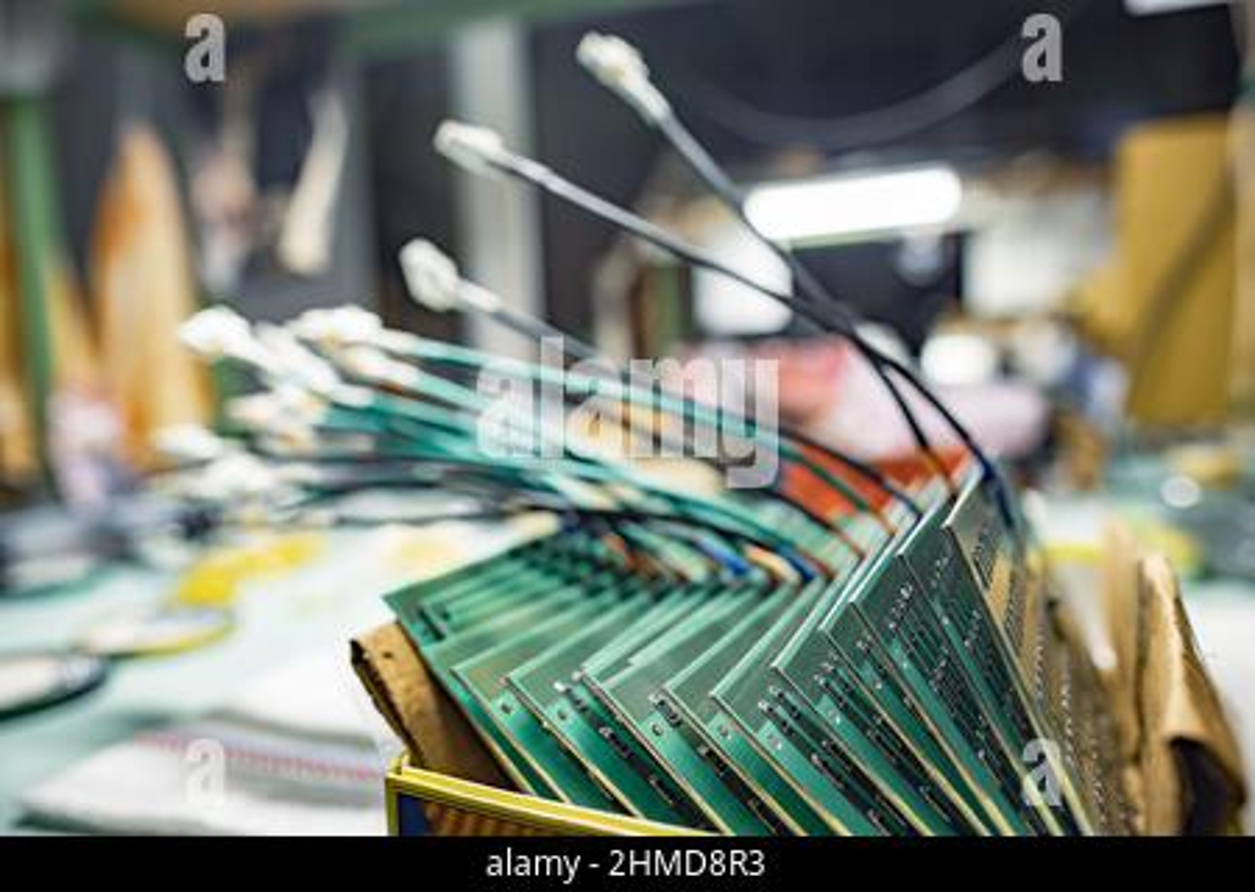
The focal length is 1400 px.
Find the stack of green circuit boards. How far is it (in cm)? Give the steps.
Position in the image: (787, 687)
Opposite edges: (419, 648), (1105, 714)
Span in pixels = √((1105 − 419)² + (714 − 648)²) = 689 px
Actual span ≈ 15.4 cm
Depth = focal length × actual span ÷ span in pixels = 1400 × 15.4 ÷ 689 = 31.3 cm
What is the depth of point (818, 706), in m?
0.30
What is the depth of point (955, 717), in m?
0.30
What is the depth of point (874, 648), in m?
0.30
